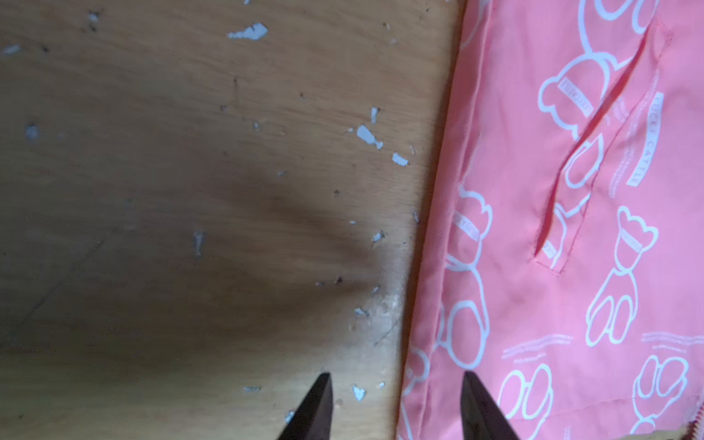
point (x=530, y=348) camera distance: 138mm.
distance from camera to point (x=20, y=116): 97mm.
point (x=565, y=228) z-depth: 128mm.
